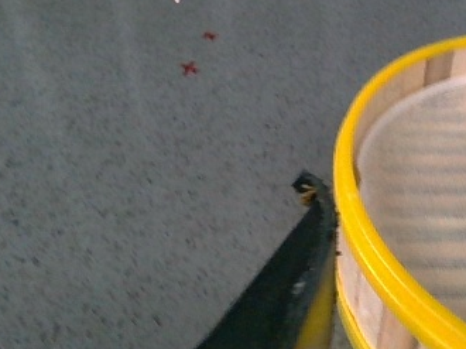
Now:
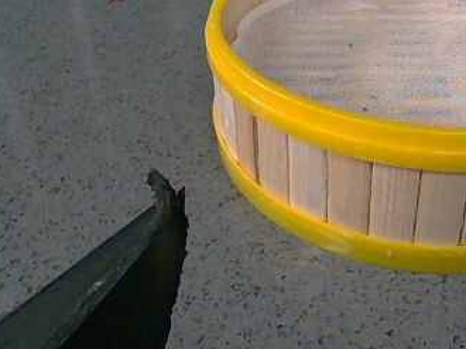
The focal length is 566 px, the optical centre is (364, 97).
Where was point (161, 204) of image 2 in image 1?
on the gripper
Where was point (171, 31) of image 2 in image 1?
[257, 120]
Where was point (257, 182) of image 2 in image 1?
out of view
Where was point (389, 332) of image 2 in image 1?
out of view
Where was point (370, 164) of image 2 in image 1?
out of view
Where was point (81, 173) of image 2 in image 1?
[185, 348]
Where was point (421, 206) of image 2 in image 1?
out of view
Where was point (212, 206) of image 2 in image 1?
out of view
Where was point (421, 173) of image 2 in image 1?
out of view
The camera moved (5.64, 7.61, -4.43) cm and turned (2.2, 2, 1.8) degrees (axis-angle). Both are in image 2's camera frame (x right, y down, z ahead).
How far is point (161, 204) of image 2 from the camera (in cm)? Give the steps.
Match in image 1: it moves with the camera, so can't triangulate
Estimated depth ≈ 9.3 cm
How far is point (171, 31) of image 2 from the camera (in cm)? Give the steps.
Match in image 1: (257, 120)
Lens distortion: small
Without the rotation = (257, 120) rotated by (-2.2, -2, -1.8) degrees = (237, 146)
Parallax in y = 146 − 31 = 115 px
Pixels from centre = 146 − 97 = 49 px
Depth = (focal length × move down − pixels from centre × move ahead) / parallax = (566 × 7.61 − 49 × (-4.43)) / 115 = (4307.26 − (-217.07)) / 115 = 4524.33 / 115 = 39.3 cm
